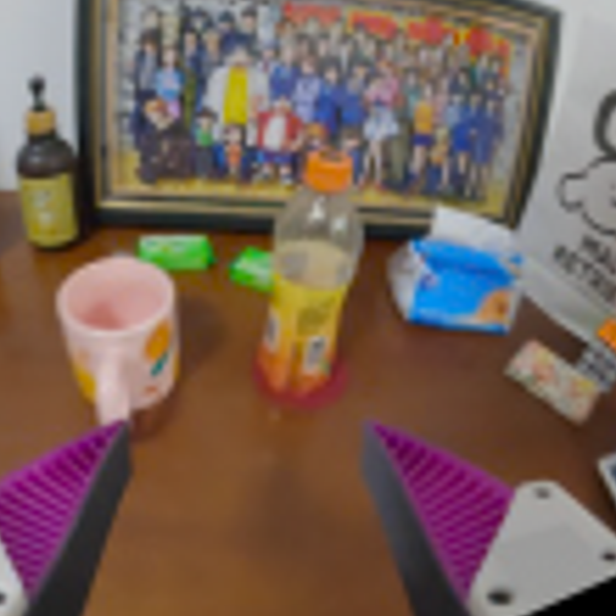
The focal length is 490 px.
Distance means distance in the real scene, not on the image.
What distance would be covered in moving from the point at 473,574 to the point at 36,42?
0.706 meters

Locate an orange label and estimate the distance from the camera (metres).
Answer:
(305, 288), 0.352 metres

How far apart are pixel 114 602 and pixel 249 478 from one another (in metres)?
0.144

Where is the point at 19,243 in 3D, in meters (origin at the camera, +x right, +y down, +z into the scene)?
(-0.363, -0.073, 0.539)

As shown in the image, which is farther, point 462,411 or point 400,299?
point 400,299

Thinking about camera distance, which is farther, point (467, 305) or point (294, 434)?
point (467, 305)

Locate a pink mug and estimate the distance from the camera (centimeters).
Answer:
(120,333), 32.6 centimeters

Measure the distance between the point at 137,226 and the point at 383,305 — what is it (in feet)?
1.060

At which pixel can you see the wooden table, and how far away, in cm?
(238, 585), 29.5 cm

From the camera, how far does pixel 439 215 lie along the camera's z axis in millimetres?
474

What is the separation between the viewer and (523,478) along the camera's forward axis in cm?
38.7

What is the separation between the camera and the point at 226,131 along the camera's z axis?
0.555 meters

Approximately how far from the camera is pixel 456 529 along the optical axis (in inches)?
3.83

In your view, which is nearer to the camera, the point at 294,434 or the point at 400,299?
the point at 294,434

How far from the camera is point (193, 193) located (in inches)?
23.26

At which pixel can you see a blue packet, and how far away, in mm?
(462, 277), 504 mm

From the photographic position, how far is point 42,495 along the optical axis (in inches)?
3.89

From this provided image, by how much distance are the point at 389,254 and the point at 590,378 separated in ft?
0.995

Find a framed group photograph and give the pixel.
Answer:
[310, 86]

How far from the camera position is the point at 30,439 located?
0.347 m

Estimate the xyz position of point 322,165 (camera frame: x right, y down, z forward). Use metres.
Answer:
(0.010, -0.092, 0.310)

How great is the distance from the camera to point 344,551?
326mm
